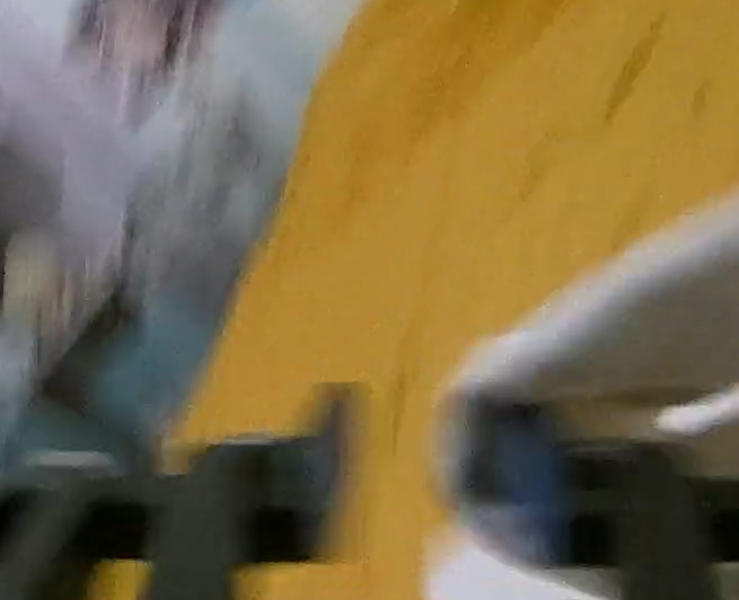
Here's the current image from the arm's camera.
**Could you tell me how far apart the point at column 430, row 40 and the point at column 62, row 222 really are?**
137.5cm

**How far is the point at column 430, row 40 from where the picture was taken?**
132.8cm

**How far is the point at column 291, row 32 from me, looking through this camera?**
189.2cm

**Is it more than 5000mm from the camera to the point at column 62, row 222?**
Nope

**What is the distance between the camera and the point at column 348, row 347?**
89.6cm

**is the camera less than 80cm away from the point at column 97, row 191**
Nope

